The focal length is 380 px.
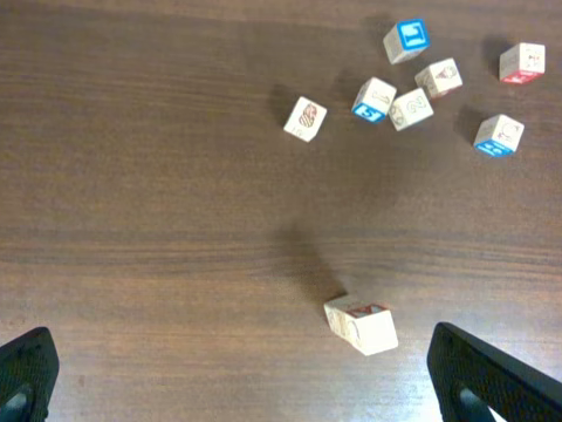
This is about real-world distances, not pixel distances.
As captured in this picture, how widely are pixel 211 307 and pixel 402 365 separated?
0.21 m

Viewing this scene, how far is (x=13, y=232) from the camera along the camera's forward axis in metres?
0.35

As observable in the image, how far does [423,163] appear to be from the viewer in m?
0.44

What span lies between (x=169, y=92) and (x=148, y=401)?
0.32 m

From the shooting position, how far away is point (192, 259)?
382 mm

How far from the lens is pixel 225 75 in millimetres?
404

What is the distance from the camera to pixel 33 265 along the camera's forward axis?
35.2 cm

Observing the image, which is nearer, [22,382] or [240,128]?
[22,382]

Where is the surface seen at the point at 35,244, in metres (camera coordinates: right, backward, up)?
(-0.243, -0.354, -0.033)

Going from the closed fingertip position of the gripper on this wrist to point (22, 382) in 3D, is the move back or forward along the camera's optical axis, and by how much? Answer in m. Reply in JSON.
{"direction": "back", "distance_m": 0.019}

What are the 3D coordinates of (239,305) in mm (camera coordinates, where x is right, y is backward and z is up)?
(-43, -387, -97)

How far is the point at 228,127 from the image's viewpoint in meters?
0.40

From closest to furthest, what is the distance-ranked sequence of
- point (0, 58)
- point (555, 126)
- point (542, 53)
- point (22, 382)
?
1. point (22, 382)
2. point (0, 58)
3. point (542, 53)
4. point (555, 126)

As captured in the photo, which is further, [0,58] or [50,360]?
[0,58]

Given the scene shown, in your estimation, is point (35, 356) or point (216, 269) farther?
point (216, 269)

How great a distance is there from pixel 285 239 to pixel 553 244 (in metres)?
0.31

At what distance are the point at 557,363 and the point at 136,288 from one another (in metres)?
0.47

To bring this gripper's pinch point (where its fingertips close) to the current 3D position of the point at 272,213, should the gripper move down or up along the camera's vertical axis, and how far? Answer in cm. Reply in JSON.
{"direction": "up", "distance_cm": 3.1}

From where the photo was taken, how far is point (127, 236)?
14.62 inches

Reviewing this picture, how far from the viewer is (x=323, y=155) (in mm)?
417

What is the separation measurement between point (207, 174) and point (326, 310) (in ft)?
0.61

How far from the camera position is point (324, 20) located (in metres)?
0.43

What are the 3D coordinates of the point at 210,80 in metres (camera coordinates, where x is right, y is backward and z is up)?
(-0.076, -0.400, 0.139)

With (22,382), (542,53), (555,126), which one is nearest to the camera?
(22,382)

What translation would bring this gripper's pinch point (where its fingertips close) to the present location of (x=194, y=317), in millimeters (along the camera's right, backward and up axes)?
(-77, -283, -73)

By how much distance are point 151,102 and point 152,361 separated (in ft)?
0.87

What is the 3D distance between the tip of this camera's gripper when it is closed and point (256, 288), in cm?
30.1
